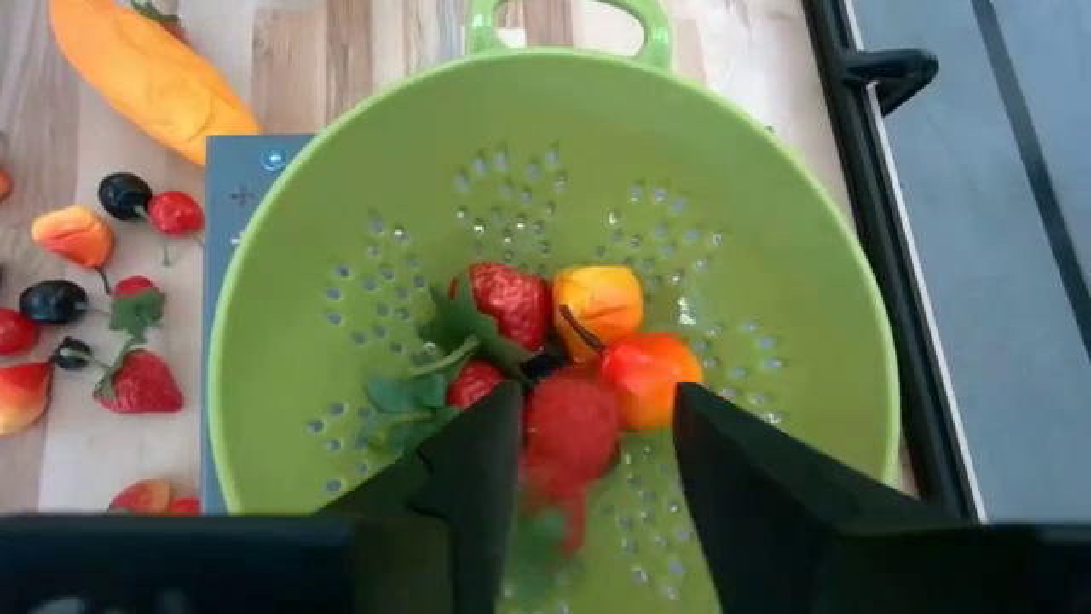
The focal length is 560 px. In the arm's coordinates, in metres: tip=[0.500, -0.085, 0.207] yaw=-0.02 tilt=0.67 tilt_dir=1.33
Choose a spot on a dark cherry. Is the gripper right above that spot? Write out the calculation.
Dark cherry: at (123, 188)
Spot straight below the gripper: (501, 450)
Error right in the image ≈ -0.204 m
Error up in the image ≈ 0.128 m
Image right, in the arm's axes = (cos(yaw), sin(yaw)) = (cos(-0.02), sin(-0.02)) = (1.000, -0.020)
Image up, in the arm's axes = (-sin(yaw), cos(yaw)) = (0.020, 1.000)
Move = error right * image right + error up * image up = -0.204 * (1.000, -0.020) + 0.128 * (0.020, 1.000) = (-0.201, 0.132) m
New position = tip + move = (0.500, -0.085) + (-0.201, 0.132) = (0.299, 0.047) m
Length of the move = sqrt((-0.201)^2 + 0.132^2) = 0.240 m
Lined up (within 0.02 m)? 0.240 >= 0.02, so no
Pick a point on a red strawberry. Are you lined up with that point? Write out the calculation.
Red strawberry: at (513, 299)
Spot straight below the gripper: (501, 450)
Error right in the image ≈ -0.014 m (as if seen from straight overhead; perspective puts the point's pixel right of the landing spot)
Error up in the image ≈ 0.034 m
Image right, in the arm's axes = (cos(yaw), sin(yaw)) = (cos(-0.02), sin(-0.02)) = (1.000, -0.020)
Image up, in the arm's axes = (-sin(yaw), cos(yaw)) = (0.020, 1.000)
Move = error right * image right + error up * image up = -0.014 * (1.000, -0.020) + 0.034 * (0.020, 1.000) = (-0.013, 0.034) m
New position = tip + move = (0.500, -0.085) + (-0.013, 0.034) = (0.487, -0.051) m
Length of the move = sqrt((-0.013)^2 + 0.034^2) = 0.036 m
Lined up (within 0.02 m)? 0.036 >= 0.02, so no
